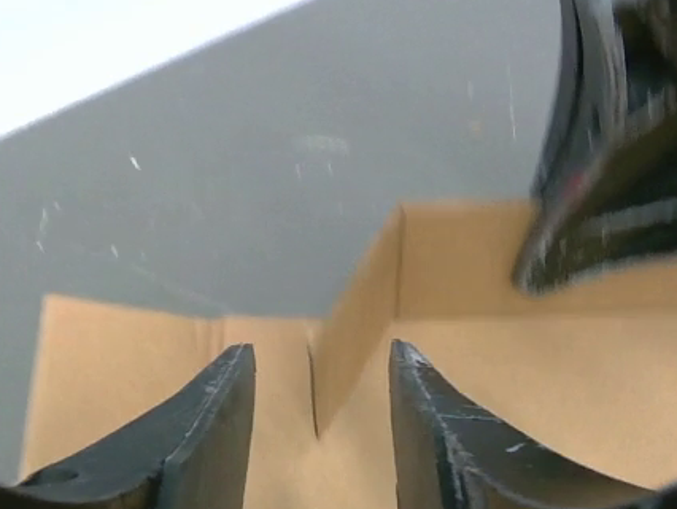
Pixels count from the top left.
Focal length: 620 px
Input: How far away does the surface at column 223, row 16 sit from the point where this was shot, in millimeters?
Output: Roughly 586 millimeters from the viewpoint.
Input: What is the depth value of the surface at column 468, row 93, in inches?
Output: That's 18.3 inches.
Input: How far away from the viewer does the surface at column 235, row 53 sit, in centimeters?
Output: Approximately 54.8 centimeters.
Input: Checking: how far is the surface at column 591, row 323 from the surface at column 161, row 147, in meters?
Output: I'd say 0.332 meters.
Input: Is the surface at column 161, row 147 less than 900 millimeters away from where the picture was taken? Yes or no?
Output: yes
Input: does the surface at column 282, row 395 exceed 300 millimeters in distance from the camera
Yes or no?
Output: no
